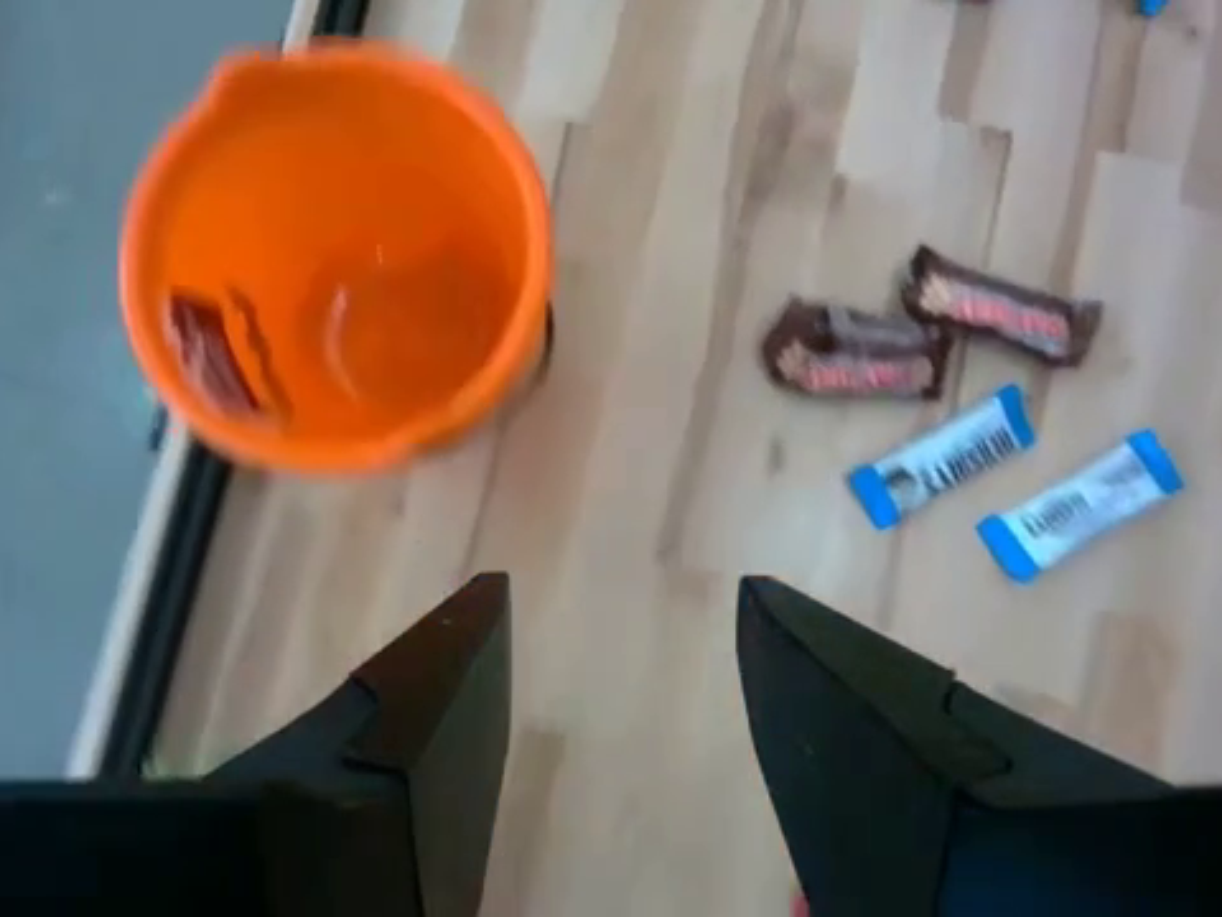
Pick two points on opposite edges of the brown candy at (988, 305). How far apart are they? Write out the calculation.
True span: about 9.4 cm
Opposite edges: (908, 280), (1092, 338)
Span in pixels = sqrt((1092 - 908)^2 + (338 - 280)^2) = 193 px
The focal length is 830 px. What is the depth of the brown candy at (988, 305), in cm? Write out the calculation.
Depth = focal length * true span / span in pixels = 830 * 9.4 / 193 = 40.4 cm
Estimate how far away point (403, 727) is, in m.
0.07
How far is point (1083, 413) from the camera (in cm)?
41.6
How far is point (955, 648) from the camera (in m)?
0.41
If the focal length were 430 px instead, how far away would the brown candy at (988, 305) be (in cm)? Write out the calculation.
Depth = focal length * true span / span in pixels = 430 * 9.4 / 193 = 20.9 cm
